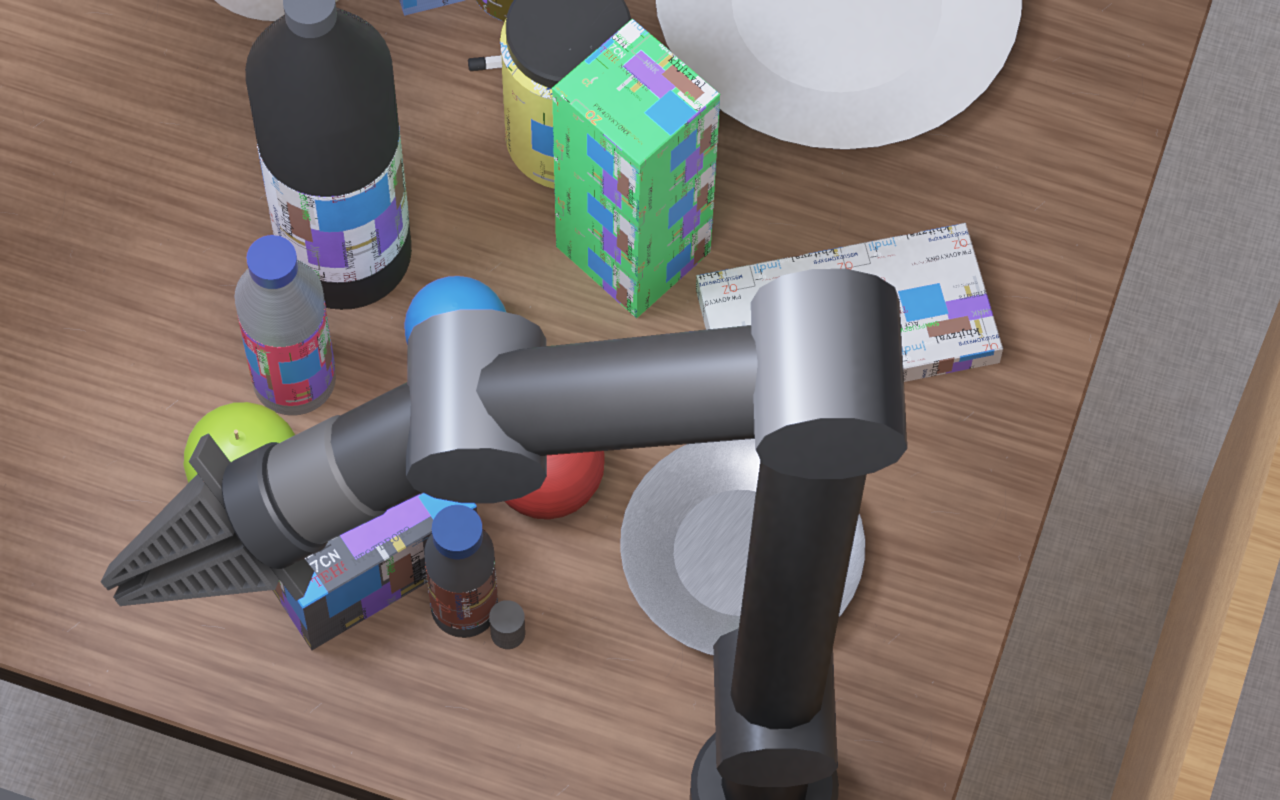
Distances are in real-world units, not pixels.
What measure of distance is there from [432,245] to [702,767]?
412 millimetres

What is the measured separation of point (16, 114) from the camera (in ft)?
7.680

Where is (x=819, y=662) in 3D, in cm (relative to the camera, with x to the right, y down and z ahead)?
(9.6, 14.0, 186.7)

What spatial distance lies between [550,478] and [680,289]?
0.192 m

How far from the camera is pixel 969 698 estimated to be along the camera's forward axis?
2.173 m

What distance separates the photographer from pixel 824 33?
236.9 centimetres

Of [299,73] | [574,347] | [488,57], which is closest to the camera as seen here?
[574,347]

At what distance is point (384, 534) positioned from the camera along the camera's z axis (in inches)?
84.09

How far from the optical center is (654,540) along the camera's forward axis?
7.233ft

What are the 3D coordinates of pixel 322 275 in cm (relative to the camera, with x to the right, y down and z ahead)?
(-20.3, -8.0, 224.0)

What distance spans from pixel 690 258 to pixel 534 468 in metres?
0.604

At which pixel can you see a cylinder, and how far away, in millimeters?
(507,624), 2161 millimeters

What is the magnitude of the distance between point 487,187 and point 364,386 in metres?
0.165

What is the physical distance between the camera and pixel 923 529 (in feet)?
7.286

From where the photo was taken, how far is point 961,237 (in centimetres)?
228.4

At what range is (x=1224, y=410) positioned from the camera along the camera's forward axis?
3.152 meters

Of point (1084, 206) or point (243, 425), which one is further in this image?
point (1084, 206)

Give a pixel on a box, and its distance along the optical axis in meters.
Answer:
[634,167], 2.102 meters

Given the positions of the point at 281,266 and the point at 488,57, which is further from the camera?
the point at 488,57
